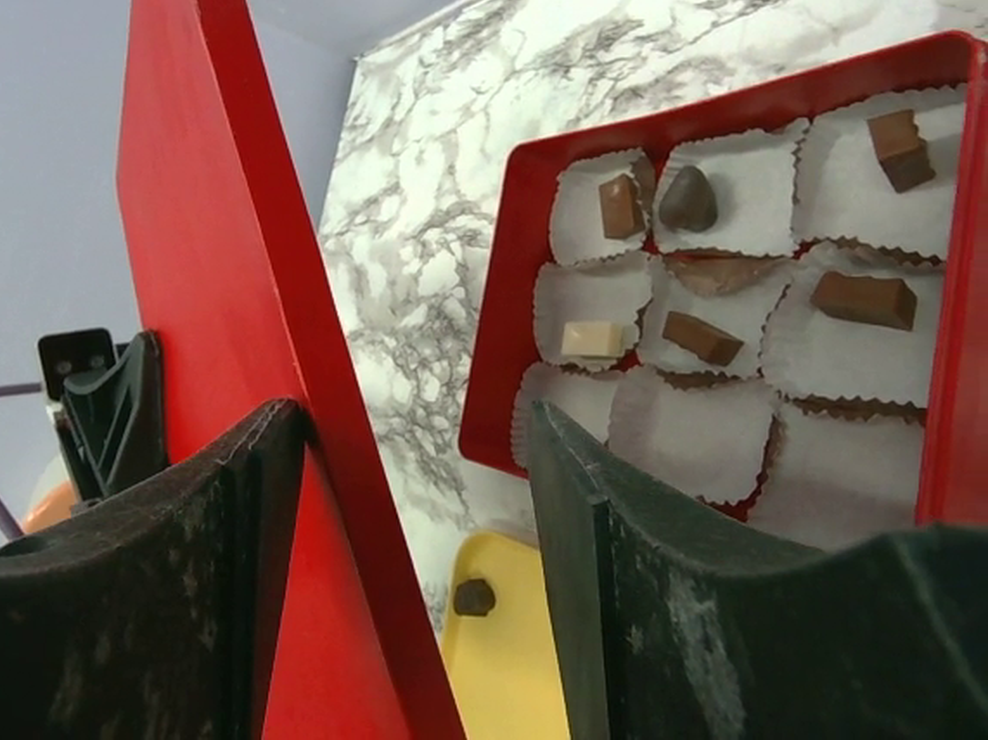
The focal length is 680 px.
Which side of the frame should the arm head for if it wants to avoid the red box at 950,57: left or right?
Left
From which side should air be blown at the red box at 950,57 to move it away from the photo's middle, left or right?
Left
